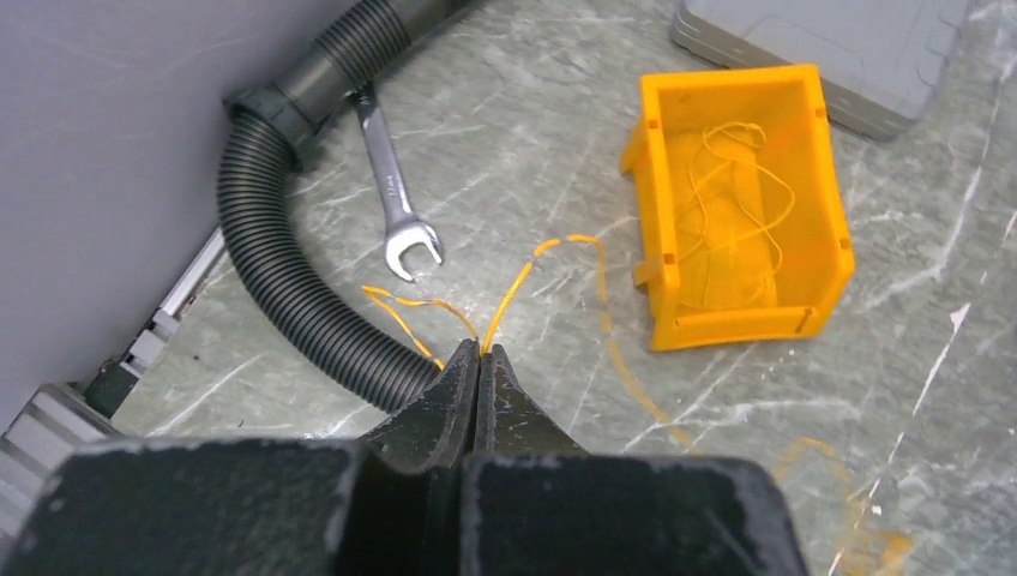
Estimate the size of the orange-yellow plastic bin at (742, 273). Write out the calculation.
Real size ≈ 18.2 cm
Edges: (721, 71), (751, 339)
Size in pixels = √((751 − 721)² + (339 − 71)²) = 270 px
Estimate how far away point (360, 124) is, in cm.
40.9
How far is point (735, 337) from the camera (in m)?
0.362
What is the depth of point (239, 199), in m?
0.357
